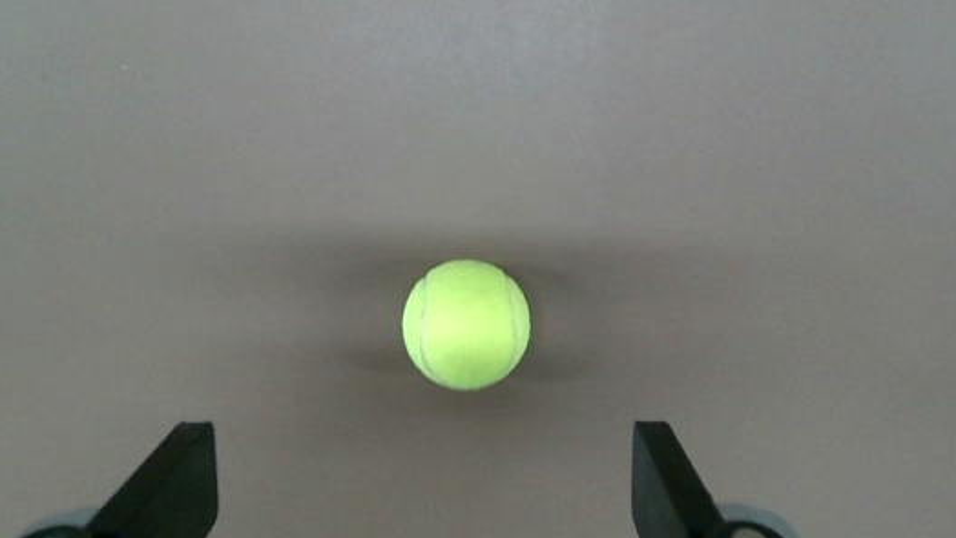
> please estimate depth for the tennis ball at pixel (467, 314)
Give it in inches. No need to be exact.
About 14 in.
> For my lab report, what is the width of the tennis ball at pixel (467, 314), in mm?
About 64 mm.
